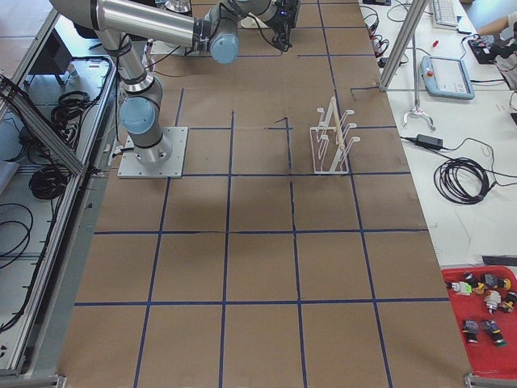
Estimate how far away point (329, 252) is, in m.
1.024
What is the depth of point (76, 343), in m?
0.889
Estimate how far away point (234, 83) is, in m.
1.437
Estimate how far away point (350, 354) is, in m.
0.870
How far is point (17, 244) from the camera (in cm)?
172.4
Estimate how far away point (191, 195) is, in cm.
114.3
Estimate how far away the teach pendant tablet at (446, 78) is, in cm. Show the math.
Real size: about 24.1 cm
Edges: (422, 78), (470, 78)
Apparent size = 470 - 422 = 48 px
Focal length: about 300 px
Depth = focal length * real size / apparent size = 300 * 24.1 / 48 = 150.6 cm
